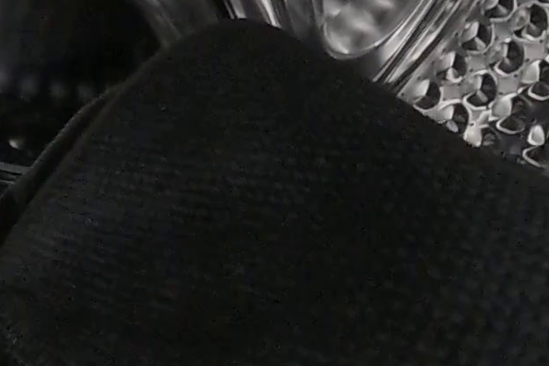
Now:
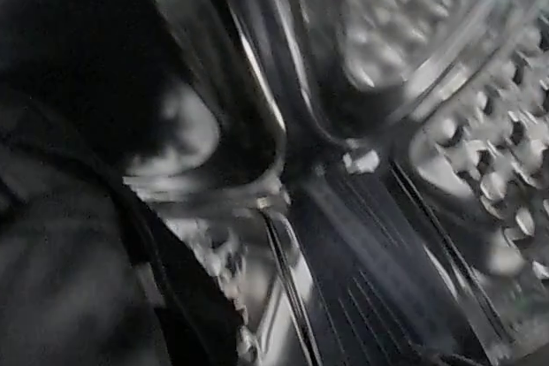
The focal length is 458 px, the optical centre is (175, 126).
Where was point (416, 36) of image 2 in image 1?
[384, 4]
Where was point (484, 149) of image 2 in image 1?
[458, 104]
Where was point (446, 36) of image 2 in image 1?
[412, 2]
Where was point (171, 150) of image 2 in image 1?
hidden
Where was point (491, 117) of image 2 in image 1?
[461, 74]
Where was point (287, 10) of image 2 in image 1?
out of view
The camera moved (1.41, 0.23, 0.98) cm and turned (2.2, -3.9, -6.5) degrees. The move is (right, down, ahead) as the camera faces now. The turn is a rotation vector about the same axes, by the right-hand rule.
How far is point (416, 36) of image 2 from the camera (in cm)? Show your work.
Same point in image 1: (384, 4)
Lens distortion: too large to triangulate
Depth by eye ~ 26.6 cm
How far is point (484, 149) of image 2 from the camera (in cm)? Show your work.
Same point in image 1: (458, 104)
Lens distortion: too large to triangulate
Depth by eye ~ 23.7 cm
